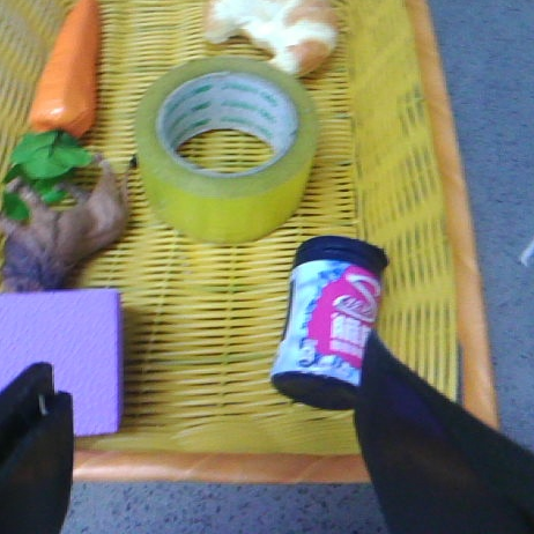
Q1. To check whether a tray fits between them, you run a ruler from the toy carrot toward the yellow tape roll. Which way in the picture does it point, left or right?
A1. Right

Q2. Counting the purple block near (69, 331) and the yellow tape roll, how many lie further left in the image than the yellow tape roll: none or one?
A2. One

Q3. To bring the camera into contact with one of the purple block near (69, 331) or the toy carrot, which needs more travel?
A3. The toy carrot

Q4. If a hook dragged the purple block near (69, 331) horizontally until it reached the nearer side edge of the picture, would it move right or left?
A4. Left

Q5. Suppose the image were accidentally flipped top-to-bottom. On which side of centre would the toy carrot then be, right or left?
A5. Left

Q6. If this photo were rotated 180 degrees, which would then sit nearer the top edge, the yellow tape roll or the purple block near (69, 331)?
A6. The purple block

